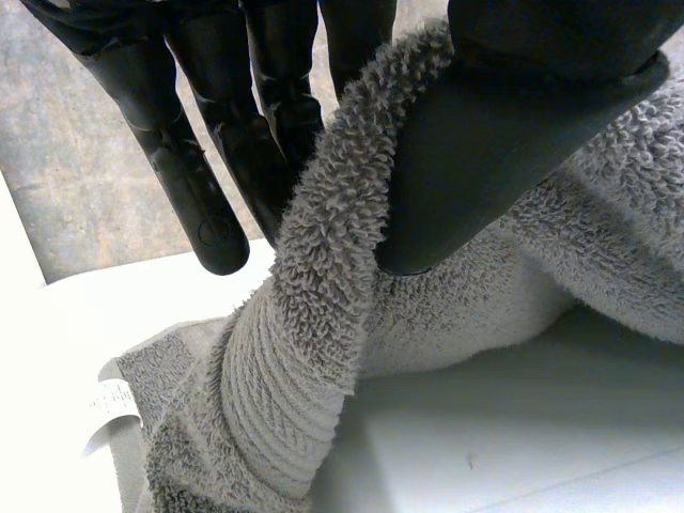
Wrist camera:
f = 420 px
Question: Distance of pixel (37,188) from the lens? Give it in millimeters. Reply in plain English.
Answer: From the viewpoint of this photo, pixel (37,188) is 593 mm away.

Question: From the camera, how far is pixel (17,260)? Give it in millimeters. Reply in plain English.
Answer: In this image, the depth of pixel (17,260) is roughly 563 mm.

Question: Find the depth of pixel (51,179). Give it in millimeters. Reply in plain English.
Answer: Measured from the camera, pixel (51,179) is 593 mm away.

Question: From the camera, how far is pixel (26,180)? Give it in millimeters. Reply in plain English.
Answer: From the viewpoint of this photo, pixel (26,180) is 587 mm away.

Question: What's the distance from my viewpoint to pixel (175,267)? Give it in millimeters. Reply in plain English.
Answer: From the lens, pixel (175,267) is about 591 mm away.

